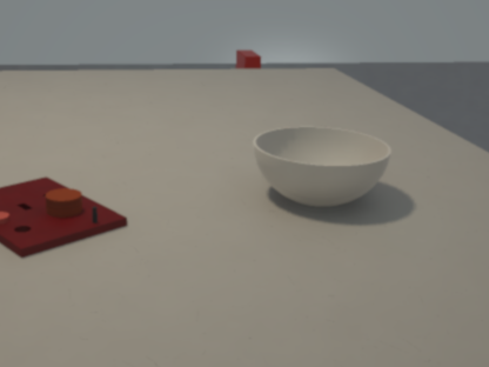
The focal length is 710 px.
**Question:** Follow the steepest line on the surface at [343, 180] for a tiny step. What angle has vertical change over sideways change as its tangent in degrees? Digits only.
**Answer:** 73

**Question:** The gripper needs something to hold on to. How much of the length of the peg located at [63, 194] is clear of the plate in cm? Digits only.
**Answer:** 2.1

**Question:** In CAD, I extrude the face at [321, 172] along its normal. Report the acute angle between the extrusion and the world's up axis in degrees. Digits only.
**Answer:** 83

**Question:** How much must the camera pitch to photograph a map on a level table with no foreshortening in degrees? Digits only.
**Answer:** 70

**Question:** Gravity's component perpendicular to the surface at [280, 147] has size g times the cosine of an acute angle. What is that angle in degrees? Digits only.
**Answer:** 69

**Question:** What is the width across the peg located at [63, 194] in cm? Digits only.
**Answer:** 4.2

